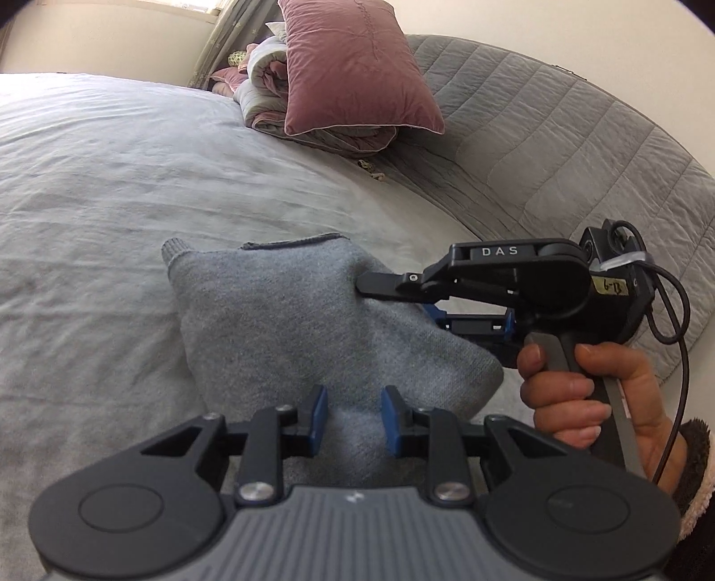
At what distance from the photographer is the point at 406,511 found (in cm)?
5.5

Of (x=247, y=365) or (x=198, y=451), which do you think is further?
(x=247, y=365)

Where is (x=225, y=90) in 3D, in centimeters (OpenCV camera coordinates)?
(-71.6, -124.1, 143.9)

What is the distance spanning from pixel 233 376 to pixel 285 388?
0.087ft

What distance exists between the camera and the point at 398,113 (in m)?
0.715

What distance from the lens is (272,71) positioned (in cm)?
73.4

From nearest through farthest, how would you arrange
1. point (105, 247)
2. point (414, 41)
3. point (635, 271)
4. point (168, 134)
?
point (635, 271) < point (105, 247) < point (168, 134) < point (414, 41)

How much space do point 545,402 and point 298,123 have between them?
0.795m

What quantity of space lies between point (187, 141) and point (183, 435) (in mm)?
588

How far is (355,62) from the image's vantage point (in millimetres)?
650

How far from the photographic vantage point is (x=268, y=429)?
3.33 inches

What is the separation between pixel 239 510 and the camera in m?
0.055

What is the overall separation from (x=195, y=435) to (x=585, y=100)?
110.5cm

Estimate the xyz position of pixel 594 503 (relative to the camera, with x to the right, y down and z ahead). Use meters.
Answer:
(0.048, 0.038, 0.047)

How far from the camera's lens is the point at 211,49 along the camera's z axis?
145.4cm

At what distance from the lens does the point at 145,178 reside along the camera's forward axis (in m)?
0.323

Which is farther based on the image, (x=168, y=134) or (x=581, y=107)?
(x=581, y=107)

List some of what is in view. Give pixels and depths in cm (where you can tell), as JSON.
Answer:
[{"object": "grey knit garment", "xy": [286, 322]}, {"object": "bed", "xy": [112, 179], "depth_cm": 28.5}]
